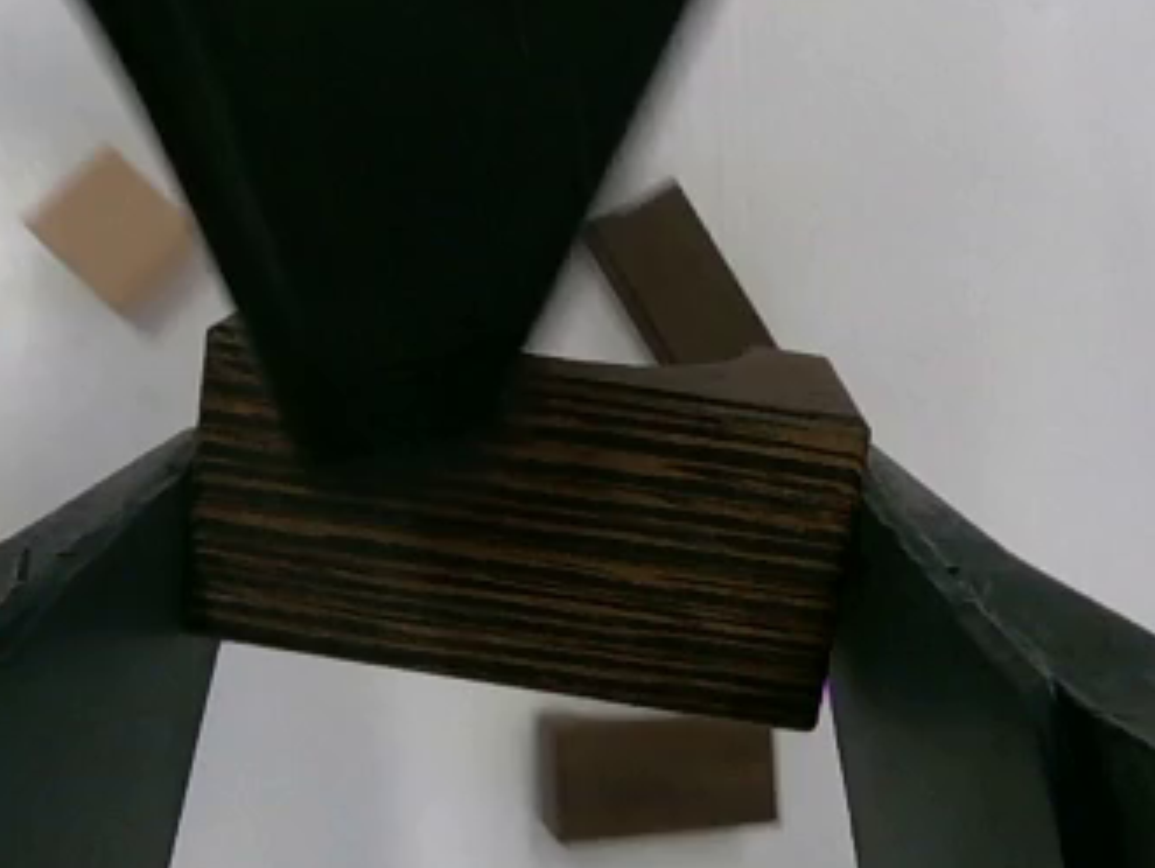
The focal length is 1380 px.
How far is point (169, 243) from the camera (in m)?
0.35
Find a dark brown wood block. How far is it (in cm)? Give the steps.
Pixel: (638, 537)
Endpoints: (196, 463), (849, 548)
Span in the image = √((849 - 196)² + (548 - 463)²) = 659 px
Real span ≈ 5.9 cm
Depth = focal length × real span / span in the image = 1380 × 5.9 / 659 = 12.4 cm
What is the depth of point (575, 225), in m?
0.08
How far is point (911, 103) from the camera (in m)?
0.43
